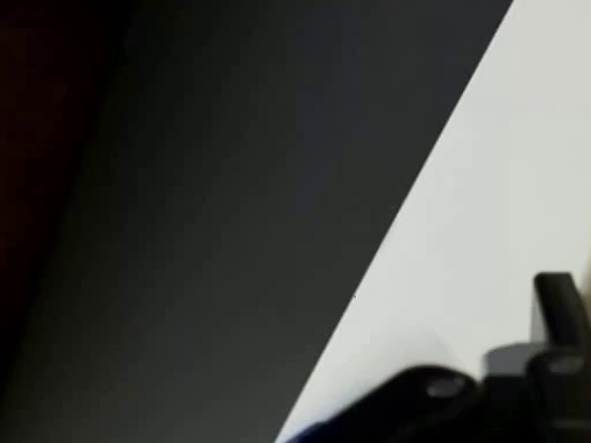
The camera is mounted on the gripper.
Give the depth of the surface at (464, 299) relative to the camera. 0.358 metres
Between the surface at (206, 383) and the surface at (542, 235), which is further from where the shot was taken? the surface at (206, 383)
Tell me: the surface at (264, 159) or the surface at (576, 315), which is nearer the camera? the surface at (576, 315)
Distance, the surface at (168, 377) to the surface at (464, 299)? 0.478 metres
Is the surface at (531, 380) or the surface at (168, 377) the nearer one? the surface at (531, 380)
